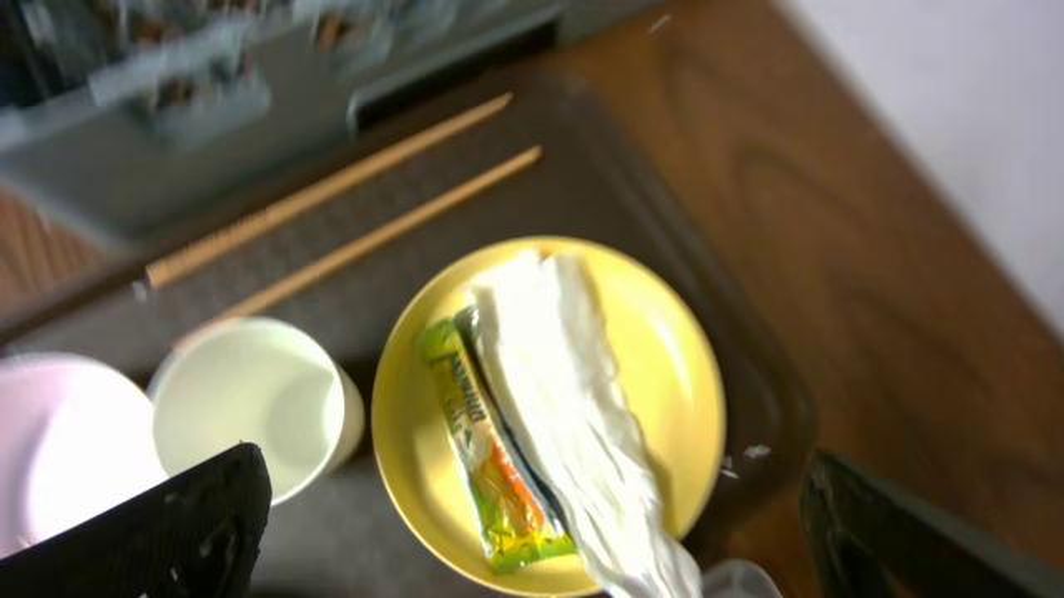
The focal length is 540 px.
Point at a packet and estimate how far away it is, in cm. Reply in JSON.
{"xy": [522, 532], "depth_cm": 27.4}
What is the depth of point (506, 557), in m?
0.272
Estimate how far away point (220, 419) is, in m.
0.248
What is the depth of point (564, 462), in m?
0.278
